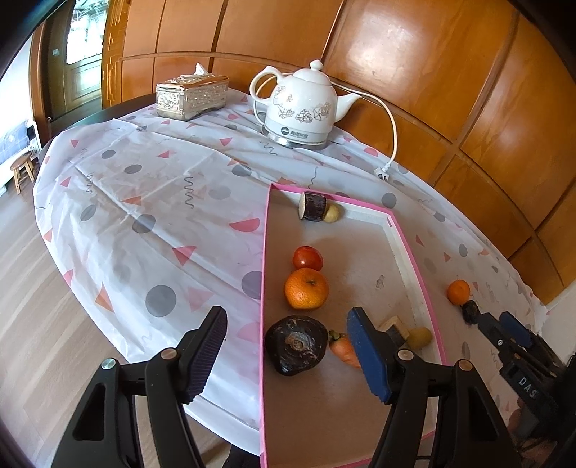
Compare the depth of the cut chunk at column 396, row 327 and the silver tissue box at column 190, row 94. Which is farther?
The silver tissue box.

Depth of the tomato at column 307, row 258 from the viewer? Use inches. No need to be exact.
Estimated at 8 in.

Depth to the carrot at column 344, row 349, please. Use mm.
Estimated at 166 mm.

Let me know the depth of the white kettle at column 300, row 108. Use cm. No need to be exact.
The camera is 36 cm from the white kettle at column 300, row 108.

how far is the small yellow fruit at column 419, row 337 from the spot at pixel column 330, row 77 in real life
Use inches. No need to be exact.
Around 23 in.

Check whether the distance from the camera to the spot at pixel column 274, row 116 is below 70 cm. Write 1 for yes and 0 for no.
1

